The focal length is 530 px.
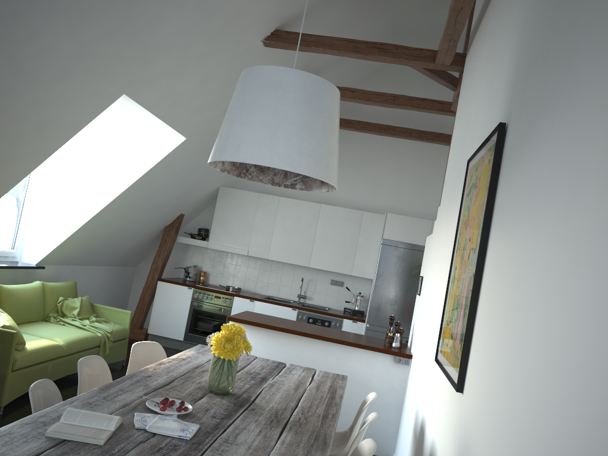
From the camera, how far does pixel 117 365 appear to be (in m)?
5.91

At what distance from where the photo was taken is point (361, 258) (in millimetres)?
7296

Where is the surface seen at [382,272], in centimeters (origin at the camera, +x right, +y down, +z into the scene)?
(104, 58, 693)

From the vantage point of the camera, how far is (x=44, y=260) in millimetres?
5822

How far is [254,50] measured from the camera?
504 centimetres

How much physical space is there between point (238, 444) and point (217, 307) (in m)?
5.14

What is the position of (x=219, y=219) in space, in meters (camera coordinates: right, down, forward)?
(-1.22, -0.13, 7.61)

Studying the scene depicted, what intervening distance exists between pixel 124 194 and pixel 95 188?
1.05 ft

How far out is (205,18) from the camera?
13.5 ft

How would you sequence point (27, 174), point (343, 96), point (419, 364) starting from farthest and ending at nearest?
point (343, 96) > point (27, 174) > point (419, 364)

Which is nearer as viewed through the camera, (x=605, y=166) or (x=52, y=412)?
(x=605, y=166)

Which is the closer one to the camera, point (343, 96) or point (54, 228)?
point (54, 228)

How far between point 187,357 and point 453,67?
336cm

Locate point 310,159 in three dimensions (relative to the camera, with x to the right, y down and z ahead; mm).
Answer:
(30, -328, 2530)

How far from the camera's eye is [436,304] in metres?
3.64

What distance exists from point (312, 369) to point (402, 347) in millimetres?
1368

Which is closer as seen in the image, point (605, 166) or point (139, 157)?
point (605, 166)

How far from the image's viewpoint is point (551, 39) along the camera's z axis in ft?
6.01

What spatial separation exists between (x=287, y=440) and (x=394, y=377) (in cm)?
255

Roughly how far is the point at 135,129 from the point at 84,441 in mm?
4361

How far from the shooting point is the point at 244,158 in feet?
8.16

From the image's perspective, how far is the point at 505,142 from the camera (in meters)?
2.30

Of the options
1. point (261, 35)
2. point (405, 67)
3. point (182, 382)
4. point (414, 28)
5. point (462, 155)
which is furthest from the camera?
point (405, 67)
